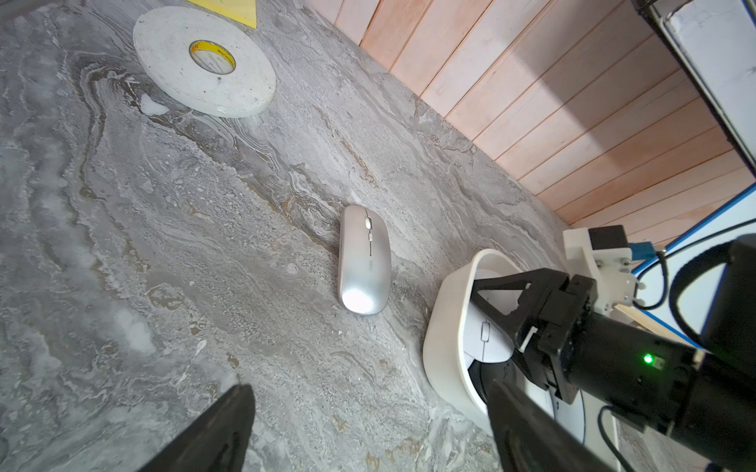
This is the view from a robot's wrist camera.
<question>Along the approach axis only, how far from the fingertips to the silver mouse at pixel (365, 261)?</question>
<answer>Roughly 6.2 inches ahead of the tips.</answer>
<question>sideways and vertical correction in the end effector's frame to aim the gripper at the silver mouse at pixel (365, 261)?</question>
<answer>Move the gripper 0.2 inches to the left and 1.7 inches down.</answer>
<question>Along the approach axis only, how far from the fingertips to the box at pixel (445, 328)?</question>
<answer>Roughly 4.9 inches ahead of the tips.</answer>
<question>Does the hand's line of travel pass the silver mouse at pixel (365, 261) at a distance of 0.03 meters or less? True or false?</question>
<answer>false</answer>
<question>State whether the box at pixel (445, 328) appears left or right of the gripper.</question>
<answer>Looks like right.</answer>
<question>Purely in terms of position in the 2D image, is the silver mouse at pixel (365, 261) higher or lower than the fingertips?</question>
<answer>The silver mouse at pixel (365, 261) is higher in the 2D image.</answer>
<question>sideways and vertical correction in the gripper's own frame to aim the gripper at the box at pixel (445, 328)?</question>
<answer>The in-plane displacement from the gripper axis to the box at pixel (445, 328) amounts to 2.7 inches to the right and 3.6 inches down.</answer>
